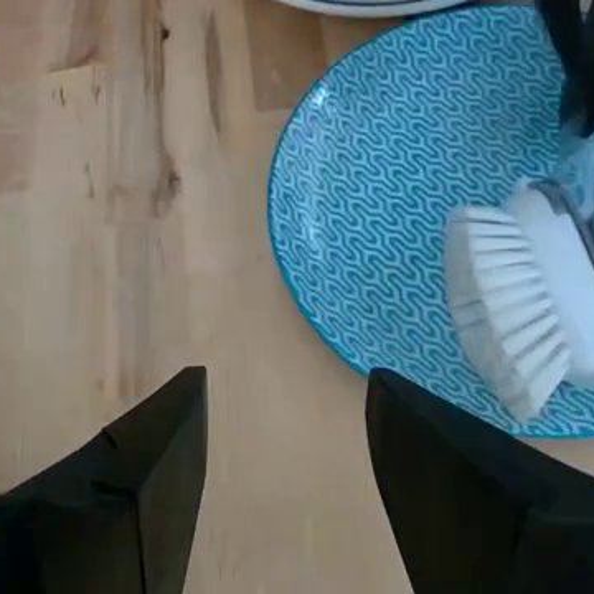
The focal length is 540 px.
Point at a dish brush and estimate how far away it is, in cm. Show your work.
Location: (532, 311)
Edges: (489, 206), (559, 381)
Span in the image = sqrt((559 - 489)**2 + (381 - 206)**2) = 188 px
Real span ~ 7.1 cm
Depth = focal length * real span / span in the image = 540 * 7.1 / 188 = 20.4 cm
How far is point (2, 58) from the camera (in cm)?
33.9
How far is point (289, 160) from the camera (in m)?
0.260
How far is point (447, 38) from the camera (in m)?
0.270
